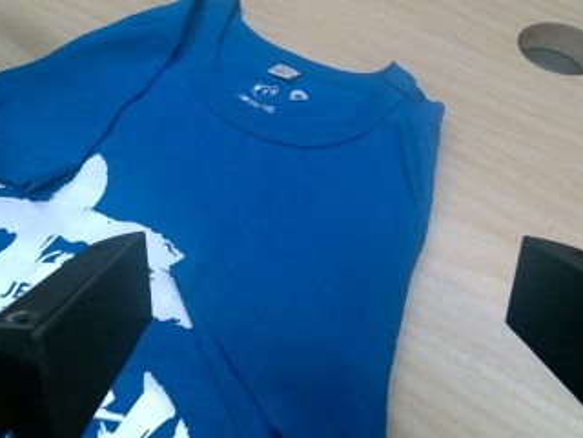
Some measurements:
Looking at this photo, what's the depth of point (378, 418)? I need it in centimeters.
14
dist the collar seen at (296, 101) to point (55, 101)? I need it in centimeters.
14
Which of point (204, 24) and the collar seen at (296, 101) is at the front, depth-wise?
collar seen at (296, 101)
Estimate, in the real 3D scene, the distance from point (476, 188) to point (204, 24). I need it in centimeters.
19
